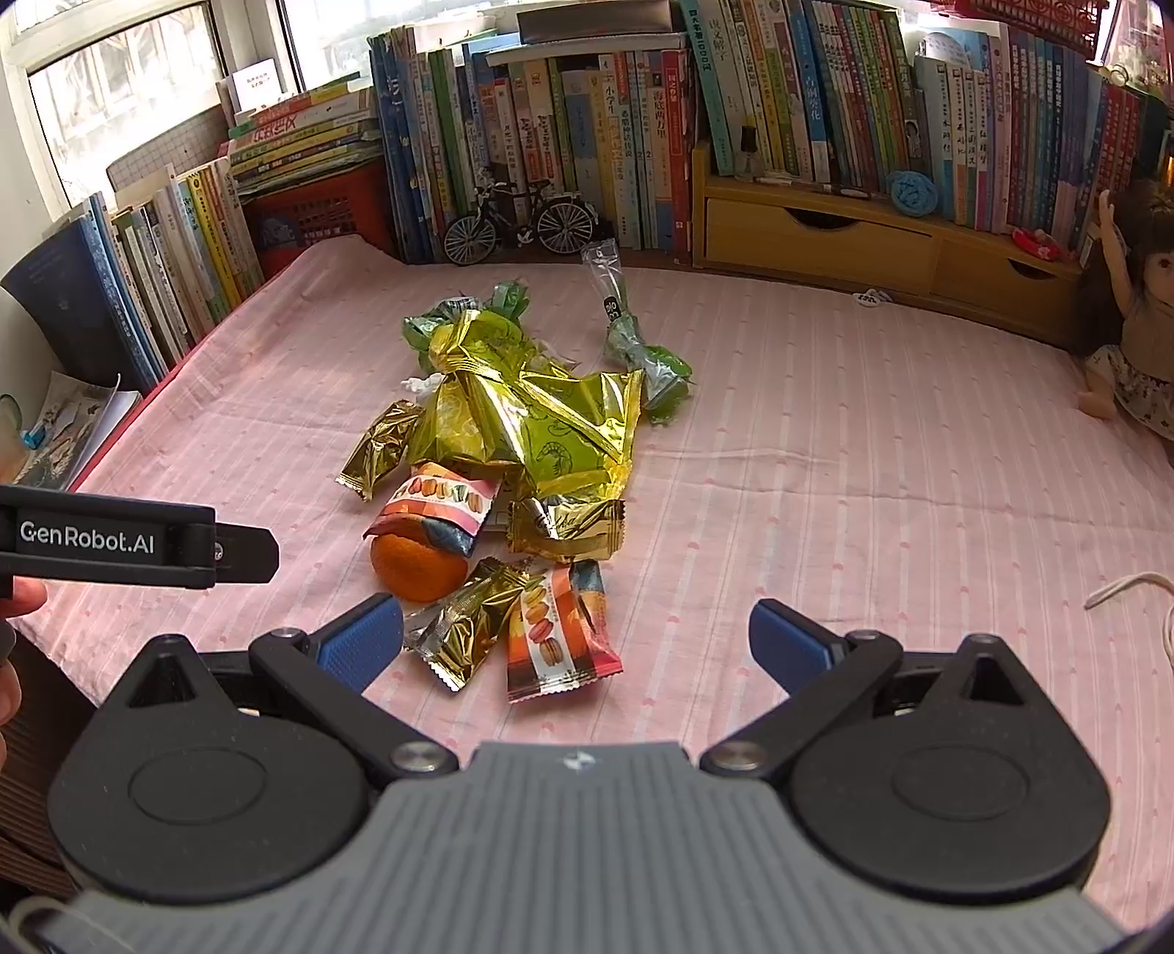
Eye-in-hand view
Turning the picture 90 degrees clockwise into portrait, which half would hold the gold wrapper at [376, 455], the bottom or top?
top
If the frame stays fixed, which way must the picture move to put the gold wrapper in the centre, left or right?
right
